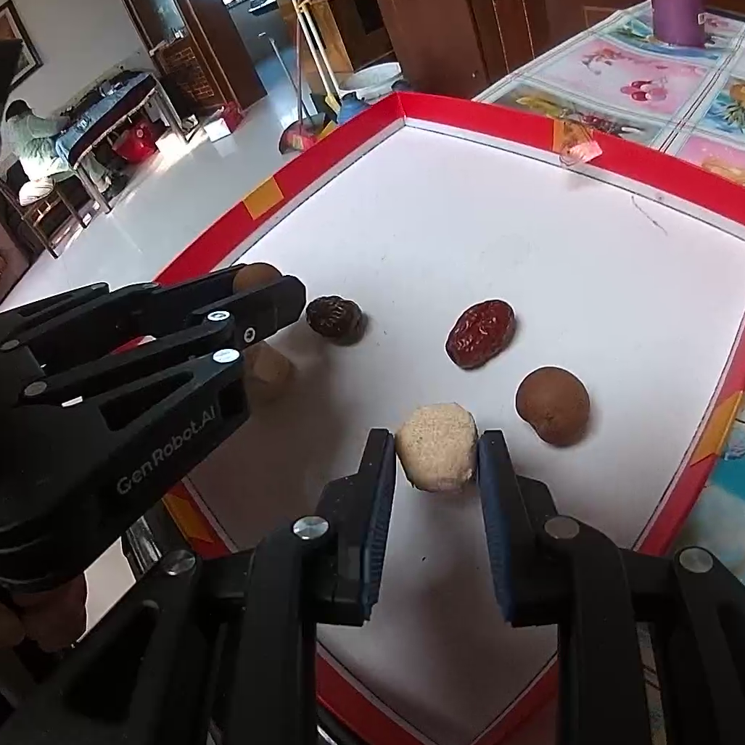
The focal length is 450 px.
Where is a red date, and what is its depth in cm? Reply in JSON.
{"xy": [483, 331], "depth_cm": 16.5}
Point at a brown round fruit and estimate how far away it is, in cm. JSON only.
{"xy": [257, 273], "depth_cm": 16.3}
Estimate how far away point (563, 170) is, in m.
0.239
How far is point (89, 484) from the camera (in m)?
0.060
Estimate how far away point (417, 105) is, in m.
0.285
